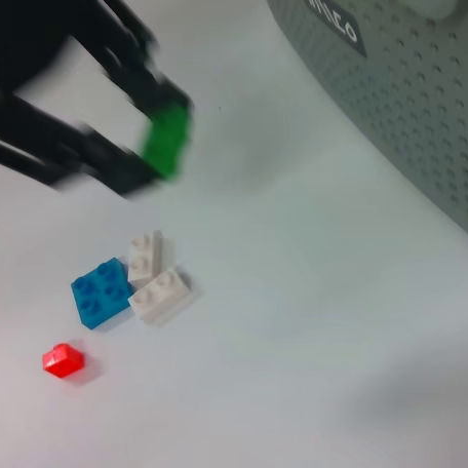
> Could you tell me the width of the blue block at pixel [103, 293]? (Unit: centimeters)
Somewhere near 3.2 cm.
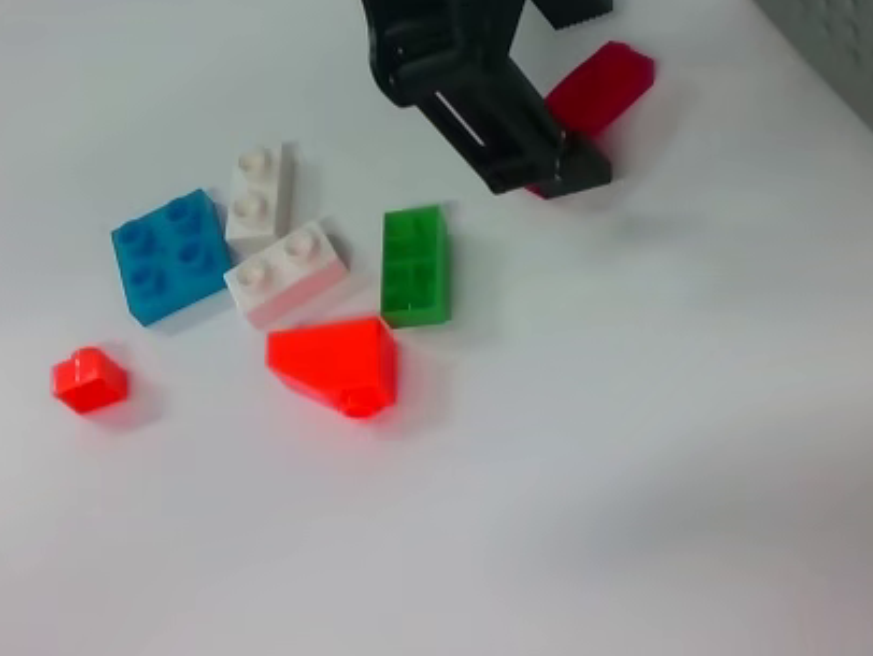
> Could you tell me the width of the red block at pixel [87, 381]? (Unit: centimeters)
Somewhere near 1.8 cm.
